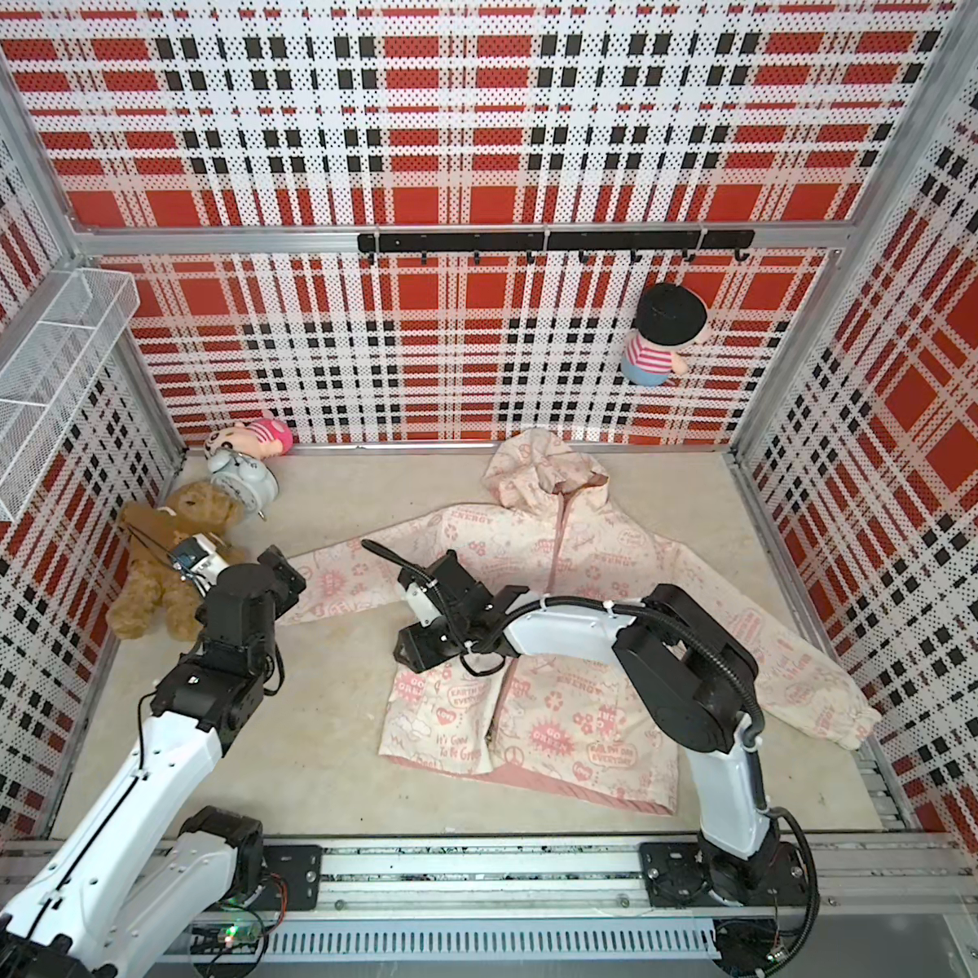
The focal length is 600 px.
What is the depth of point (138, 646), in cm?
92.5
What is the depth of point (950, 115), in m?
0.770
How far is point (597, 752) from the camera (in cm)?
83.7
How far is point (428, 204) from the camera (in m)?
0.893
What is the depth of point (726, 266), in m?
0.978
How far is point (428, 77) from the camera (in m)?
0.766
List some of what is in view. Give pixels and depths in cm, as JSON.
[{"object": "pink plush doll", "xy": [262, 438], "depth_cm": 117.7}, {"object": "black-haired striped doll", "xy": [668, 315], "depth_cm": 94.2}]
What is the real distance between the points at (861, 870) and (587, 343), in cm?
88.1
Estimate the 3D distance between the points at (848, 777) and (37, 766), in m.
1.139
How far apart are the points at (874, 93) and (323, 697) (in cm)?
112.8
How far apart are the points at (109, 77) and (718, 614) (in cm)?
116.4
